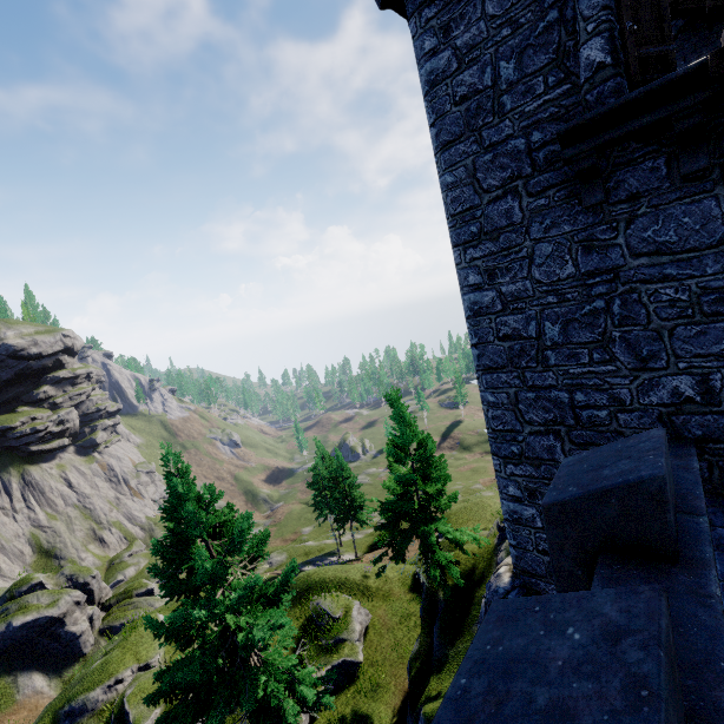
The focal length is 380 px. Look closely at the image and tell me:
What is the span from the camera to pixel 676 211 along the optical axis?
5.84m

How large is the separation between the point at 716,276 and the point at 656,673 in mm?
6094

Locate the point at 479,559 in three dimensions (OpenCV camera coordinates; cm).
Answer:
(533, 895, 1732)

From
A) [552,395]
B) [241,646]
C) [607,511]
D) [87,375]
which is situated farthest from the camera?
[87,375]

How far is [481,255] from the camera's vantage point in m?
8.06

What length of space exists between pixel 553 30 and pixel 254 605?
51.4 feet

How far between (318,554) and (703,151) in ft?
181

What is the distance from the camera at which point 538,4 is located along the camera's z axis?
6406 mm

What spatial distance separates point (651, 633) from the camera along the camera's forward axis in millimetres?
2190

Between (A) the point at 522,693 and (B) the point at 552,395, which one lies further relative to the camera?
(B) the point at 552,395

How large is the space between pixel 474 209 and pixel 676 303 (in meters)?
3.98

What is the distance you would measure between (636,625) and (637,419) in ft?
18.5

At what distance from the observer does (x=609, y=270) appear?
660 cm

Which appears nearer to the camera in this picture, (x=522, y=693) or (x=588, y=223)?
(x=522, y=693)

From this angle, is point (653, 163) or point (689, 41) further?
point (689, 41)

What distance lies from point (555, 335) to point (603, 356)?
885 mm

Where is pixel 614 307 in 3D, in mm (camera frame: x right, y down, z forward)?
(4463, -974, 6668)

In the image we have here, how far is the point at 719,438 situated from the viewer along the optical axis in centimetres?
612

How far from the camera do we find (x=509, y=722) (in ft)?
7.08

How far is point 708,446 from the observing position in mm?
6246

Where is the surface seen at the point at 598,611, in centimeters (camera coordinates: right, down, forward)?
(158, 166, 256)

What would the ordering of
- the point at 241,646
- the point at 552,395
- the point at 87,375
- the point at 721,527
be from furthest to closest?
the point at 87,375 → the point at 241,646 → the point at 552,395 → the point at 721,527

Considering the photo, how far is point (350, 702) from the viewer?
16254 millimetres
